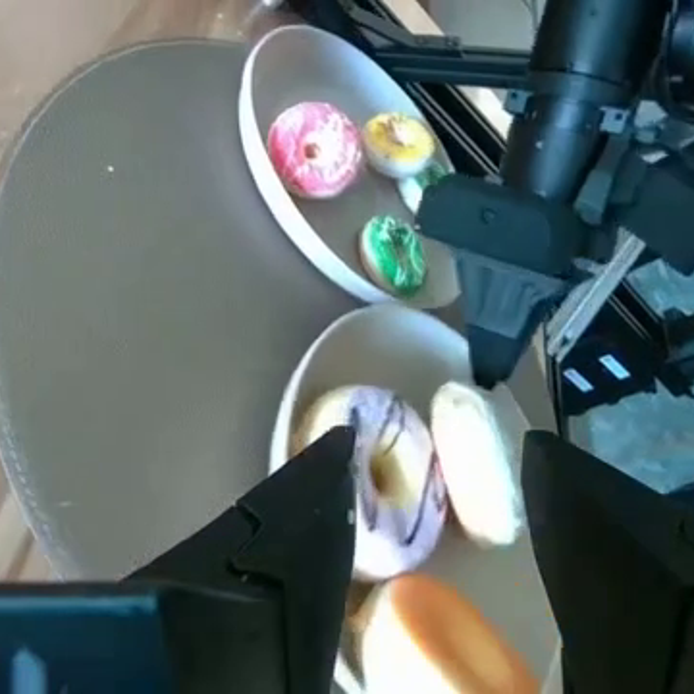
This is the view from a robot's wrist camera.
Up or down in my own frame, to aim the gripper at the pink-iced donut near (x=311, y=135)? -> Shift up.
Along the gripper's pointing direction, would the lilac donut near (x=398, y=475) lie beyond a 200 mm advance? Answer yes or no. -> no
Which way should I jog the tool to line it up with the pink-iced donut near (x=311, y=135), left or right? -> Left, judging by the image.
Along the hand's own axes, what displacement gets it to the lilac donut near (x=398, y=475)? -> Go 10 mm to the left, 91 mm down and 146 mm forward.
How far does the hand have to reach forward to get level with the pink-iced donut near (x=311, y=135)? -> 278 mm from the fingertips.
